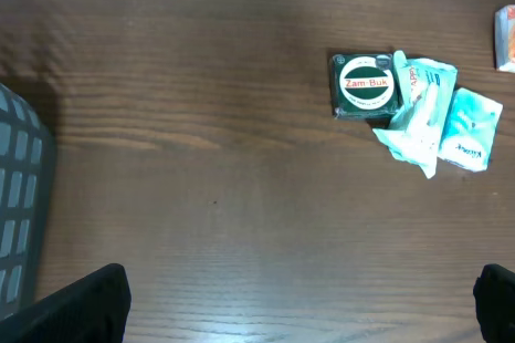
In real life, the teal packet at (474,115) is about 7.9 centimeters long.
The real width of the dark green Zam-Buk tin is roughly 6.3 centimeters.
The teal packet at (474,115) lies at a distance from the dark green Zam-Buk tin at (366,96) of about 11.3 centimeters.
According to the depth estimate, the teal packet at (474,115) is 36.3 centimeters from the camera.
